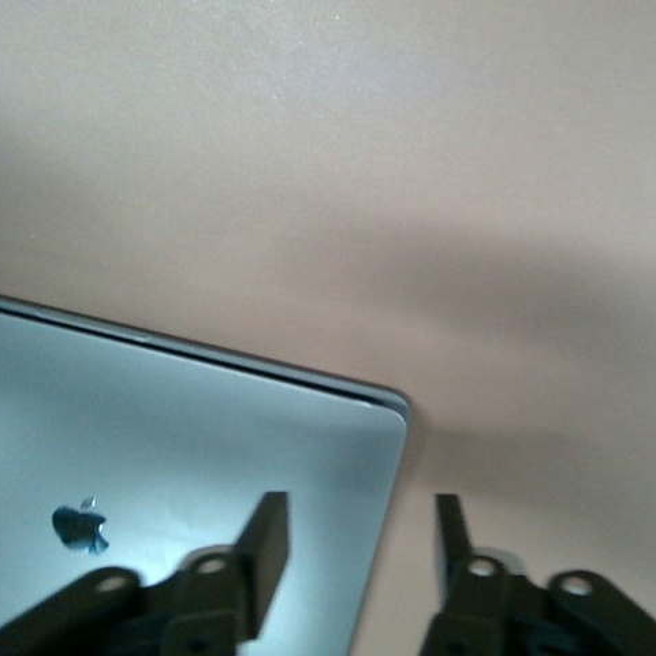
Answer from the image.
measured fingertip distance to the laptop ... 145 mm
